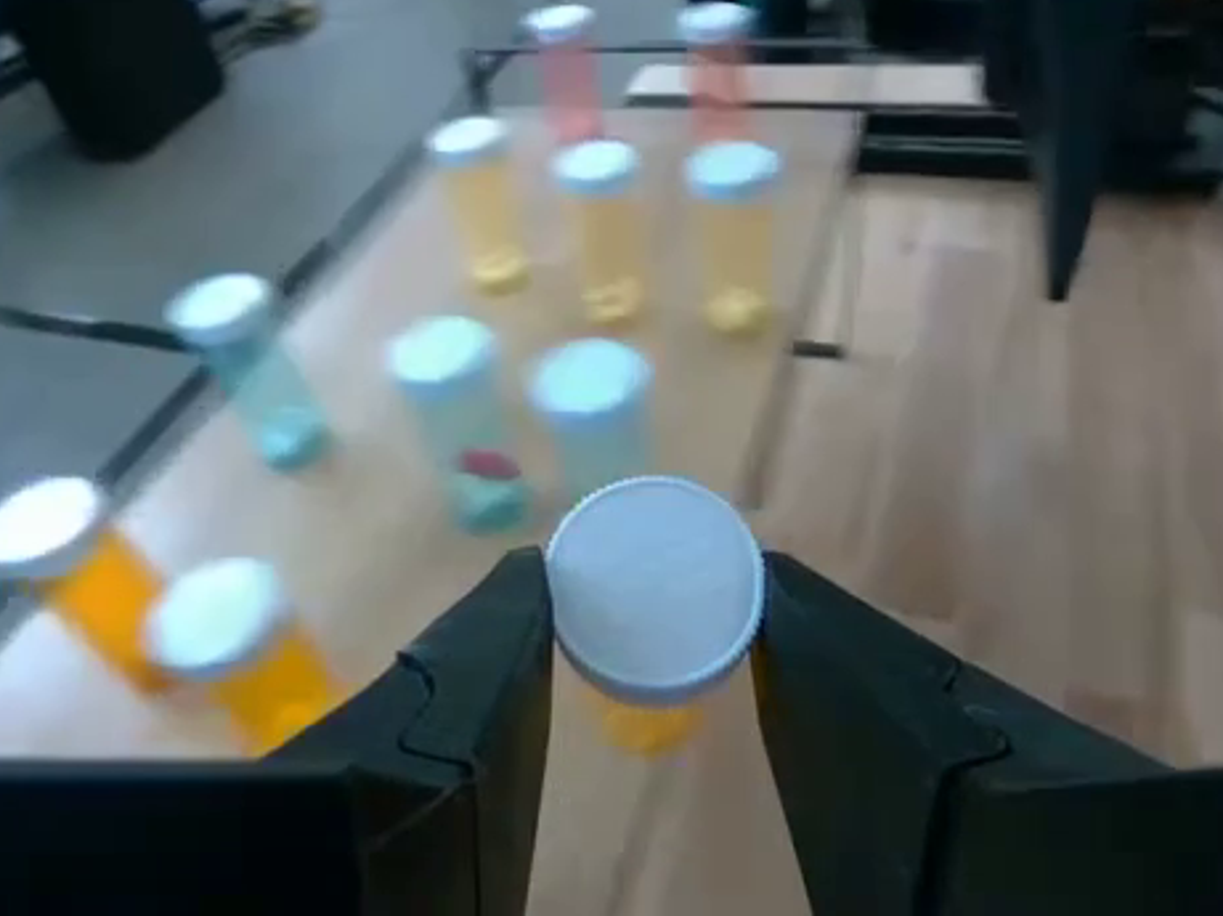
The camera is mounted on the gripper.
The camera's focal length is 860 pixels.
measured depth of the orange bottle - 97 millimeters
